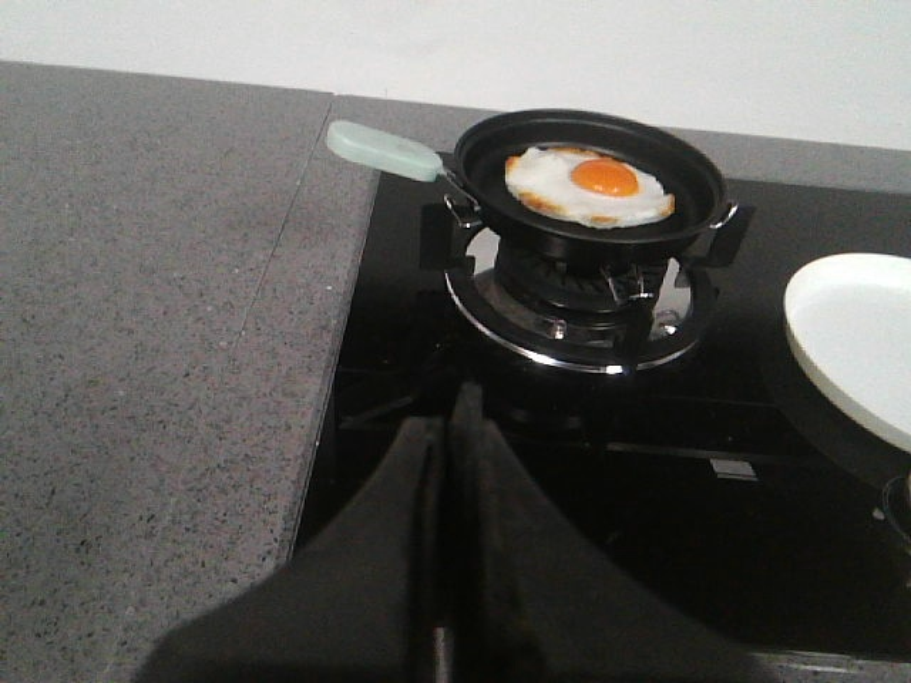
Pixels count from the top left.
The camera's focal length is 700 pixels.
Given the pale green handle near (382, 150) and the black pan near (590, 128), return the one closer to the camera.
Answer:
the pale green handle
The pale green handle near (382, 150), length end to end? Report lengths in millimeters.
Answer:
approximately 65 mm
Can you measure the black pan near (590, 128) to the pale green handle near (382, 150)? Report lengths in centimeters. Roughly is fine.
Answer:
approximately 18 cm
